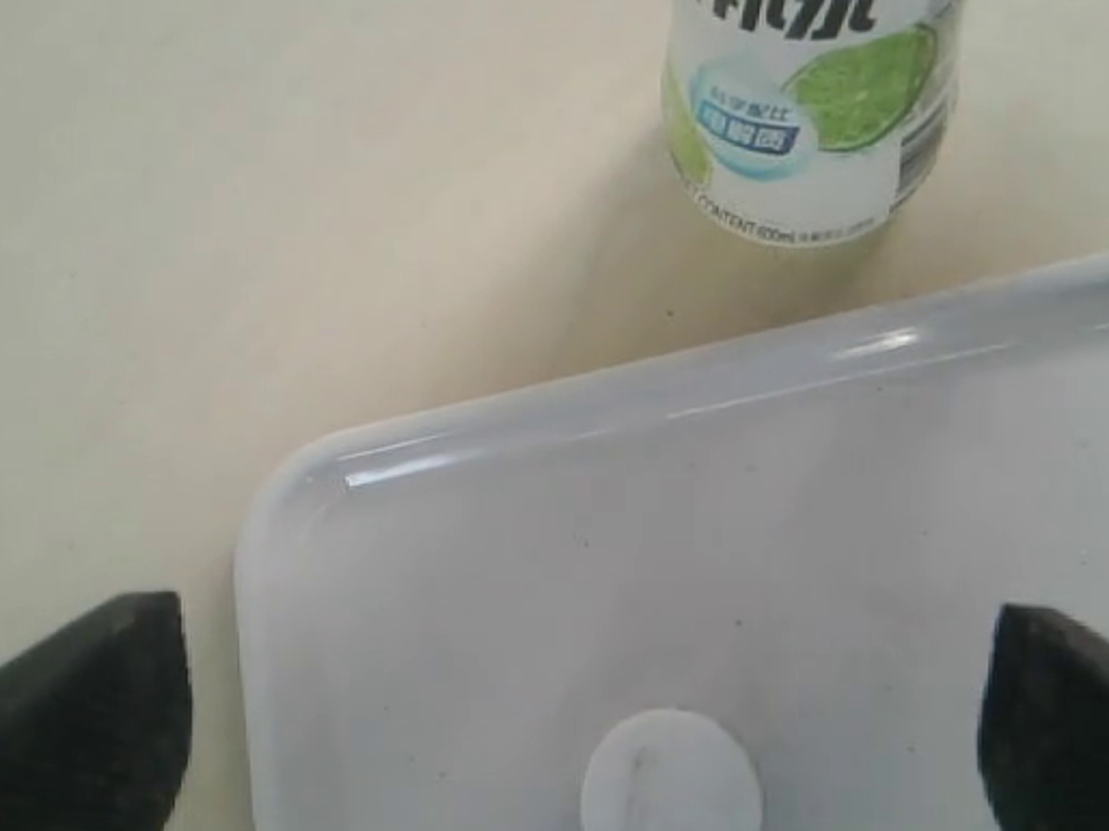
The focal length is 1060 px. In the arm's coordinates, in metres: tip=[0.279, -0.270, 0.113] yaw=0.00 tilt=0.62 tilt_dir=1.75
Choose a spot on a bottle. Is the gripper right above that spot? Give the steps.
Bottle: at (810, 74)
Going straight down, the gripper lands at: (665, 673)
Gap right in the image ≈ 0.032 m
Gap up in the image ≈ 0.106 m
Image right, in the arm's axes = (cos(yaw), sin(yaw)) = (cos(0.00), sin(0.00)) = (1.000, 0.000)
Image up, in the arm's axes = (-sin(yaw), cos(yaw)) = (0.000, 1.000)
Move = gap right * image right + gap up * image up = 0.032 * (1.000, 0.000) + 0.106 * (0.000, 1.000) = (0.032, 0.106) m
Target = tip + move = (0.279, -0.270) + (0.032, 0.106) = (0.311, -0.164) m
Length of the move = sqrt(0.032^2 + 0.106^2) = 0.111 m
Lined up (within 0.02 m)? 0.111 >= 0.02, so no
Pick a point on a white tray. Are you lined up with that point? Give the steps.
White tray: at (771, 534)
Going straight down, the gripper lands at: (665, 673)
Gap right in the image ≈ 0.026 m
Gap up in the image ≈ 0.032 m
Image right, in the arm's axes = (cos(yaw), sin(yaw)) = (cos(0.00), sin(0.00)) = (1.000, 0.000)
Image up, in the arm's axes = (-sin(yaw), cos(yaw)) = (0.000, 1.000)
Move = gap right * image right + gap up * image up = 0.026 * (1.000, 0.000) + 0.032 * (0.000, 1.000) = (0.026, 0.032) m
Target = tip + move = (0.279, -0.270) + (0.026, 0.032) = (0.305, -0.238) m
Length of the move = sqrt(0.026^2 + 0.032^2) = 0.041 m
Lined up (within 0.02 m)? 0.041 >= 0.02, so no
